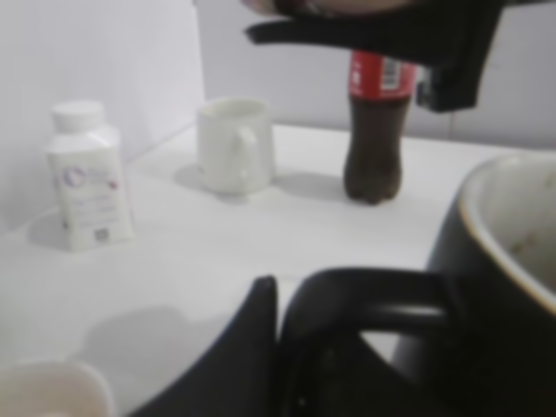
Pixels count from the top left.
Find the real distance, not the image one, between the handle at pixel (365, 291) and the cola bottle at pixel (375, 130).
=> 36.8 centimeters
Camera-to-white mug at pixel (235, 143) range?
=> 44.8 centimeters
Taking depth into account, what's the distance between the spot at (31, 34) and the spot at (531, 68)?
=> 60.4 centimeters
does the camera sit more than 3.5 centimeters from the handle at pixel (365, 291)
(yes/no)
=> Yes
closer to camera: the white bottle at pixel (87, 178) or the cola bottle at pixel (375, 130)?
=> The white bottle
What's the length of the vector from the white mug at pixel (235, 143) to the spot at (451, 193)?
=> 24.4 centimeters
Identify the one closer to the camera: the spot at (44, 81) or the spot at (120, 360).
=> The spot at (120, 360)
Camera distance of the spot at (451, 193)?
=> 47.7 centimeters
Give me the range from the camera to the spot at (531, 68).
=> 58.2 centimeters
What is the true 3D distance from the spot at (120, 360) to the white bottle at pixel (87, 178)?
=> 15.8 centimeters
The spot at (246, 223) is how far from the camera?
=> 42.5 centimeters
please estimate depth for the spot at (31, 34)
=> 41.6 centimeters
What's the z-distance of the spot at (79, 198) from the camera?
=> 36.4 centimeters
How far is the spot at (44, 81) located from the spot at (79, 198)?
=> 15.4 centimeters
